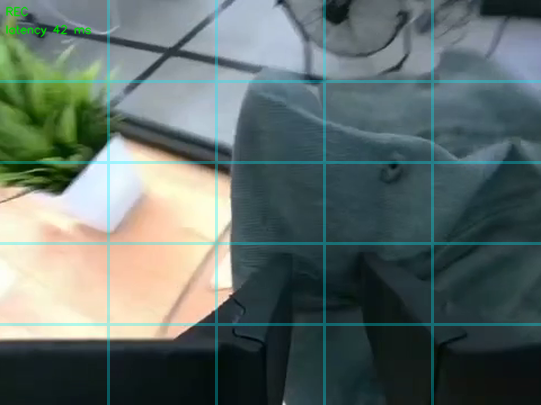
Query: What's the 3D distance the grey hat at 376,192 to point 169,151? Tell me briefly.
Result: I'd say 29.0 centimeters.
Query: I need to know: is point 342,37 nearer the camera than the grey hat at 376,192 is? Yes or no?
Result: No
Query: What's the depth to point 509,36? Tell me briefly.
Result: 163.3 centimeters or so.
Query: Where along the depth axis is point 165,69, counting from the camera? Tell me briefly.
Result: The depth is 218.3 centimeters.
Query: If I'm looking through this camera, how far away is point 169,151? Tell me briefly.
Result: About 36.4 centimeters from the camera.
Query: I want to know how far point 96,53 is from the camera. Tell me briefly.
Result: I'd estimate 249.2 centimeters.
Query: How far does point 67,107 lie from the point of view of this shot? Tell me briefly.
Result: Estimated at 24.1 centimeters.
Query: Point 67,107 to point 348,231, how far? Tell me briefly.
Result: Around 21.4 centimeters, point to point.
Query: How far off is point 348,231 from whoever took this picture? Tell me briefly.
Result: Roughly 11.0 centimeters from the viewpoint.
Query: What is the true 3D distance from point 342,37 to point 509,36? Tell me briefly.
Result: The distance is about 79.1 centimeters.
